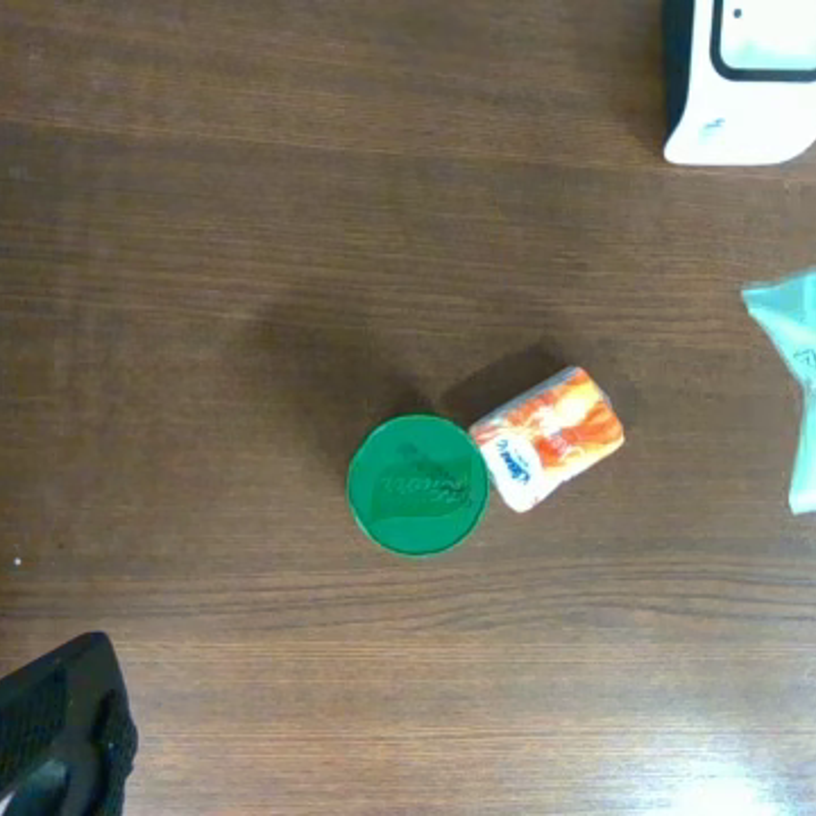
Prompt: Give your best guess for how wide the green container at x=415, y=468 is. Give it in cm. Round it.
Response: ~6 centimeters

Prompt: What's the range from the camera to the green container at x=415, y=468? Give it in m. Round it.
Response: ~0.34 meters

